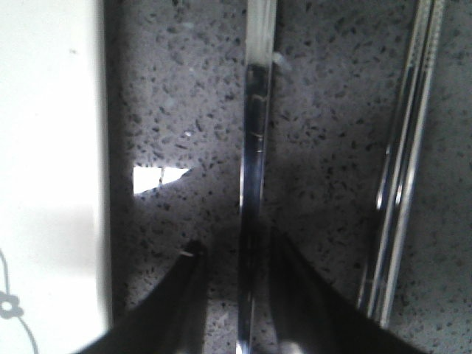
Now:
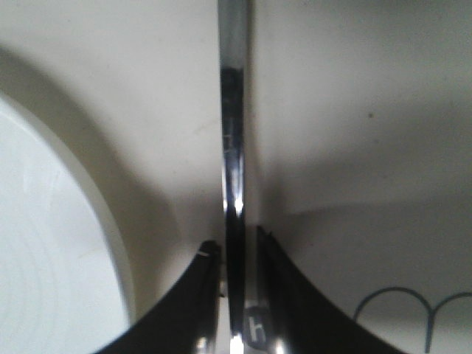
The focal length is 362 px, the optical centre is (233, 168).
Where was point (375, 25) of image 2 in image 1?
out of view
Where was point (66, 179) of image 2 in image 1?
out of view
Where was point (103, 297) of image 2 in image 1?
out of view
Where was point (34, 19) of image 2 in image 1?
out of view
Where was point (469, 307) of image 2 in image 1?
out of view
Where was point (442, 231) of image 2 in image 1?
out of view
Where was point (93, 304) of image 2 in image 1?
out of view
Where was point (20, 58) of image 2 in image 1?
out of view
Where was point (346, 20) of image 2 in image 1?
out of view
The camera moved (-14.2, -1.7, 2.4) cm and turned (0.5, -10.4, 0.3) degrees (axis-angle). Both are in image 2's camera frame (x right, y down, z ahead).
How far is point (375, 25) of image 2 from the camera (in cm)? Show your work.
In image 1: out of view, so can't triangulate
Depth by eye ~ 10.6 cm
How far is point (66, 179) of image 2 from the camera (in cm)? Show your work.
In image 1: out of view, so can't triangulate
Depth by eye ~ 12.8 cm
